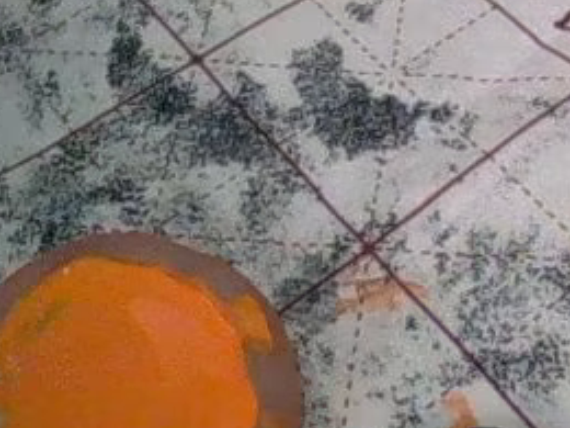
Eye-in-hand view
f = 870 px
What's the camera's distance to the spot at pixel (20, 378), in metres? around 0.242 metres
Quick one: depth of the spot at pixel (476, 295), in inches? around 9.8 inches
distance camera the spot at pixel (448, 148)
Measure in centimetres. around 27.6 centimetres
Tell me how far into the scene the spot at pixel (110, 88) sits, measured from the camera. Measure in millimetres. around 310 millimetres
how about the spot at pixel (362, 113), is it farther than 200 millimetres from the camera yes
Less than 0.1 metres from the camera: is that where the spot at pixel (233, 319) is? no
